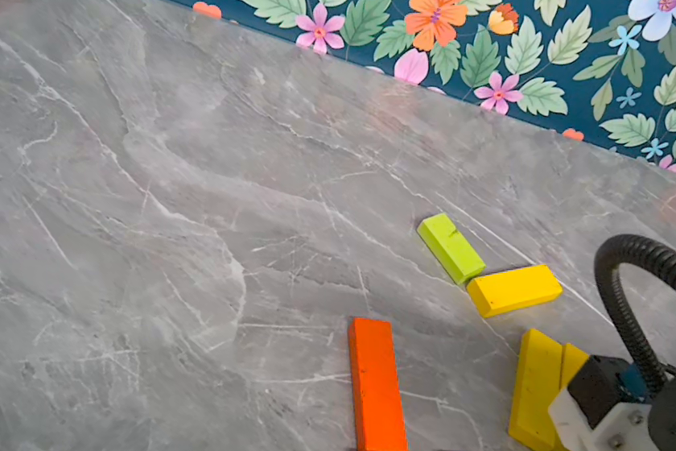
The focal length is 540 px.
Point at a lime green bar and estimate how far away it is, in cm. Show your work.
Position in the image: (443, 238)
Opposite edges: (429, 218), (472, 277)
Size in the image = √((472 - 429)² + (277 - 218)²) = 73 px
True size ≈ 6.2 cm
Distance from the camera = focal length · true size / size in the image = 540 · 6.2 / 73 = 45.9 cm
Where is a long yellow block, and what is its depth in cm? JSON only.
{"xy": [503, 292], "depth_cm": 46.2}
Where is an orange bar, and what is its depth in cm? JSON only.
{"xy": [374, 373], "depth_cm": 36.3}
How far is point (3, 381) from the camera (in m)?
0.295
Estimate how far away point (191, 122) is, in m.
0.475
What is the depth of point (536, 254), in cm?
53.2
